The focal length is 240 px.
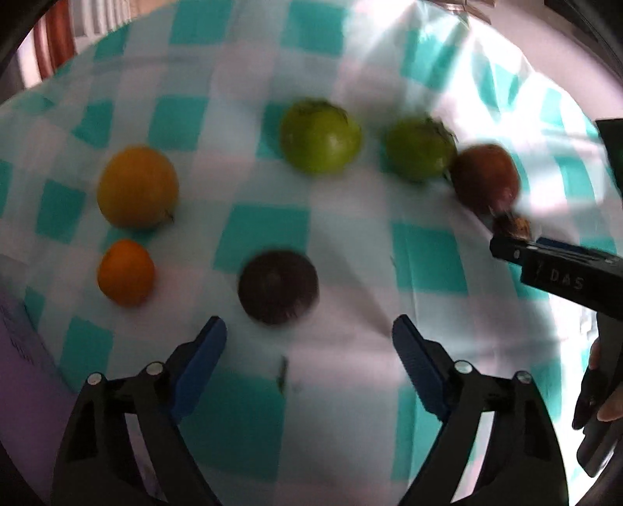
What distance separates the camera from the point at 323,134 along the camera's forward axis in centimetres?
14.2

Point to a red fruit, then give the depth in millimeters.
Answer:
[487,177], 137 millimeters

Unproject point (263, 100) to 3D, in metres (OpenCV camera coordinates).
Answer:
(-0.041, -0.135, 0.172)

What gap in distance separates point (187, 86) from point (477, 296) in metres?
0.286

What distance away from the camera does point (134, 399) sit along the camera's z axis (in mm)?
50

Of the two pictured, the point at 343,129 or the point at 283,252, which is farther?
the point at 343,129

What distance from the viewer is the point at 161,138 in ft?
0.565

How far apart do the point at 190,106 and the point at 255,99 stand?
0.198ft

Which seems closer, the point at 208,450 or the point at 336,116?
the point at 208,450

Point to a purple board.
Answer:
(23, 389)

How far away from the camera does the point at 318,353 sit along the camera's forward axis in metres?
0.112

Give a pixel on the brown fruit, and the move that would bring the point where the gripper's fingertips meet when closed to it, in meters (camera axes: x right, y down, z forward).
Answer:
(514, 226), offset (0.170, -0.060, 0.015)

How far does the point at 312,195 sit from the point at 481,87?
0.212 metres

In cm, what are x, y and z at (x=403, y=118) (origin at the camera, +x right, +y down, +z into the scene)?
(8.5, -12.8, 18.3)

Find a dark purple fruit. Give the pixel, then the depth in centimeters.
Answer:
(278, 287), 10.6 centimeters

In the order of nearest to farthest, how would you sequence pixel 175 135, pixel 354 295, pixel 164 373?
pixel 164 373, pixel 354 295, pixel 175 135

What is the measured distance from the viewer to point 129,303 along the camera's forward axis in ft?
0.356

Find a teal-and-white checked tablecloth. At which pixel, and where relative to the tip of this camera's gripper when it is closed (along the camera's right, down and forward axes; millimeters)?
(269, 226), offset (-26, -54, 21)

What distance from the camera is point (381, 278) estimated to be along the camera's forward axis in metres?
0.136

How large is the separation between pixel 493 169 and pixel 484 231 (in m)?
0.053

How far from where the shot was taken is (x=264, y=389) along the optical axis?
0.331ft

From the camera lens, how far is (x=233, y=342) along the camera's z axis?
112mm
